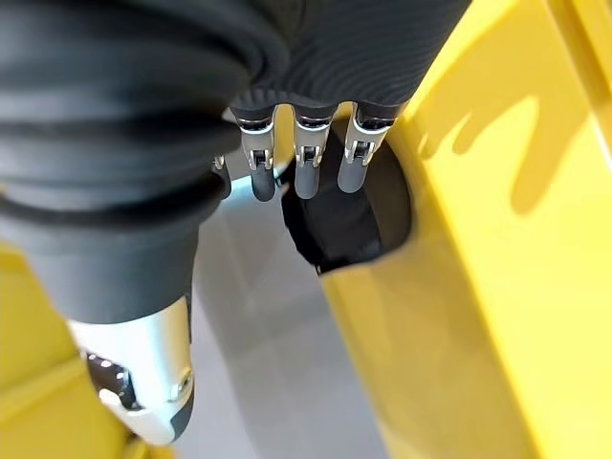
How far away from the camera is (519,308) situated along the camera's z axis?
0.215 metres

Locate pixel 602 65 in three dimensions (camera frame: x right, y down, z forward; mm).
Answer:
(139, -80, 131)

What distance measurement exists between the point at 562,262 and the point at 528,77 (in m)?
0.107

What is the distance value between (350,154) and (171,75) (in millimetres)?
126

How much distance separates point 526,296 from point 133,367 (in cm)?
23.9

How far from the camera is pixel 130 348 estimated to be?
0.085 m

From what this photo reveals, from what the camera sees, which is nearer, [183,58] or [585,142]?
[183,58]

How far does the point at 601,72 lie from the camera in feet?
0.436

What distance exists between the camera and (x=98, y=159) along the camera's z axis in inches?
1.91

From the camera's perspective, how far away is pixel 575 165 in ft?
0.511

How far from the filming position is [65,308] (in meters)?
0.072

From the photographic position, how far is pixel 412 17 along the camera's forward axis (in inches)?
2.54

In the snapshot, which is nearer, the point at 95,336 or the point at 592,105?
the point at 95,336

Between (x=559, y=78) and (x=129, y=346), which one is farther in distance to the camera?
(x=559, y=78)

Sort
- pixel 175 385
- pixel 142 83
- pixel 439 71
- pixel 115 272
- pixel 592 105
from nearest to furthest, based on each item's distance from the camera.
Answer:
pixel 142 83, pixel 115 272, pixel 175 385, pixel 592 105, pixel 439 71

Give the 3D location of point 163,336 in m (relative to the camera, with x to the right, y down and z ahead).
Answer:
(-0.037, 0.026, 0.087)

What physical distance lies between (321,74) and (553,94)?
0.150 meters

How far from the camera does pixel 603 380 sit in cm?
18.2

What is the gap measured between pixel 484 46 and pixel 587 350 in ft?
0.634

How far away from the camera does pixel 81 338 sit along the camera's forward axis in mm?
82

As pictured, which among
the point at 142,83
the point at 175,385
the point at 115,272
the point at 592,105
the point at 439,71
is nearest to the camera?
the point at 142,83

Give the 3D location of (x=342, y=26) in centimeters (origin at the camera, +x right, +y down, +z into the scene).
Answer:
(1.1, -4.6, 6.4)

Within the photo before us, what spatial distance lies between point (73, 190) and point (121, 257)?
0.016 m
